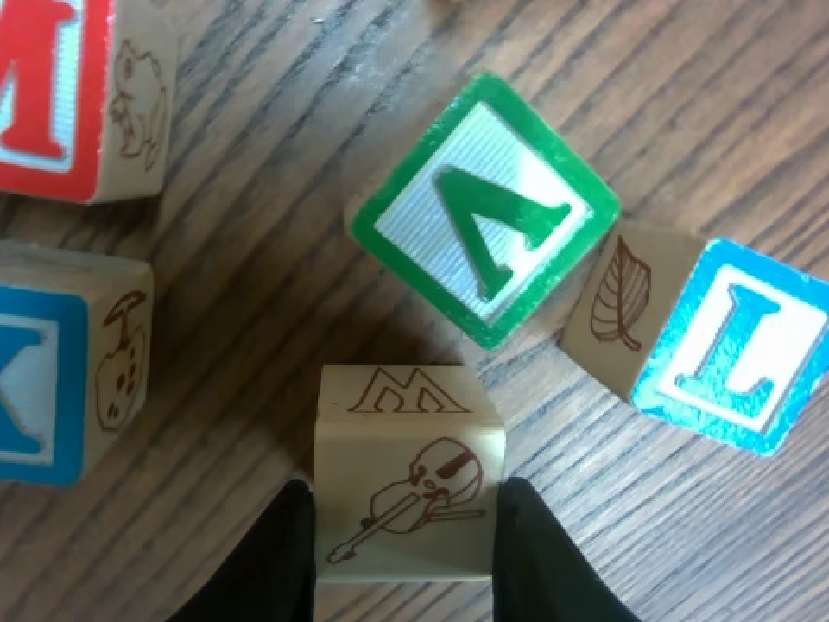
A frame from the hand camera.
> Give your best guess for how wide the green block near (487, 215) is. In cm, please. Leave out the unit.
2.9
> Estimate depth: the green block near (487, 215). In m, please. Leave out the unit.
0.079
